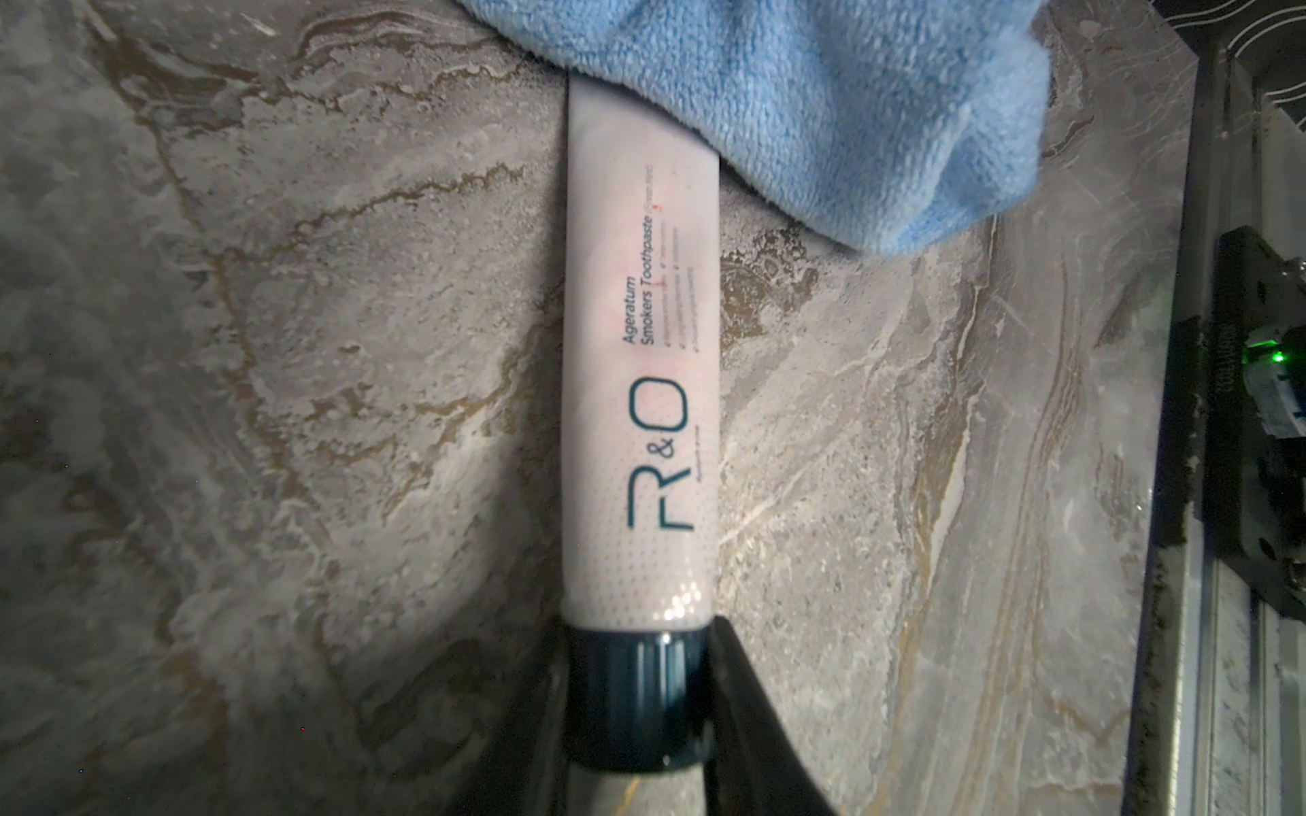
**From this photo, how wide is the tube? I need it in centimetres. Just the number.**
3

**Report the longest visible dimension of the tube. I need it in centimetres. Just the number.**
15

